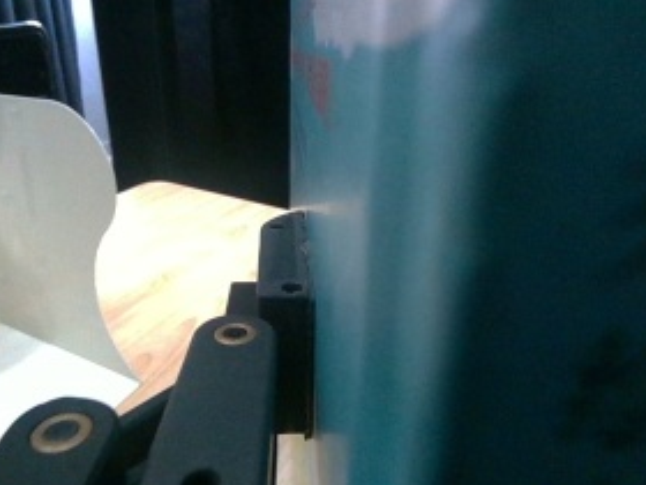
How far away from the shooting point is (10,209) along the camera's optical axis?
29.8 centimetres

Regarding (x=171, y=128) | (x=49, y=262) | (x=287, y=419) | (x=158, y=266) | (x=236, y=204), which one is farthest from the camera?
(x=171, y=128)

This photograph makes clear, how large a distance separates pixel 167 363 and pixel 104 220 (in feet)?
0.373

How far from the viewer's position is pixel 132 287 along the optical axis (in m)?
0.413

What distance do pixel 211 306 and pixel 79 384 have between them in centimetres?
11.7

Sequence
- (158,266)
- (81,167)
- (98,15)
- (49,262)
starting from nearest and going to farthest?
(81,167) → (49,262) → (158,266) → (98,15)

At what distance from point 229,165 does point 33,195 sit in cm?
123.6

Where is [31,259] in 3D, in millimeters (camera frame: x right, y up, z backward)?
(-190, -11, -310)

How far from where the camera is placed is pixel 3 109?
267mm

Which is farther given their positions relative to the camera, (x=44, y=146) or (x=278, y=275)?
(x=44, y=146)

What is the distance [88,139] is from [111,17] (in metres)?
1.176

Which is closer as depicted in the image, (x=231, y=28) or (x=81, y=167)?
(x=81, y=167)

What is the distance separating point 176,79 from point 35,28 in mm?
484

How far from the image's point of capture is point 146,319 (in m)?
0.373

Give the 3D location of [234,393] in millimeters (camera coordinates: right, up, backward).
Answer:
(-12, -20, -67)

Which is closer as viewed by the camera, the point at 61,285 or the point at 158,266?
the point at 61,285

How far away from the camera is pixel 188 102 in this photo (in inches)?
55.31

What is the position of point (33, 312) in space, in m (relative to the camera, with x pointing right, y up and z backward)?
(-0.201, -0.049, -0.331)

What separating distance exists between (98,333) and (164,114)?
1.170m

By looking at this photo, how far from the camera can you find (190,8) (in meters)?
1.309

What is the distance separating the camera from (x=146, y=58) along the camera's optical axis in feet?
4.234

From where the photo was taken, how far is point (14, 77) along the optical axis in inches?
35.94

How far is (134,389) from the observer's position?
0.307m
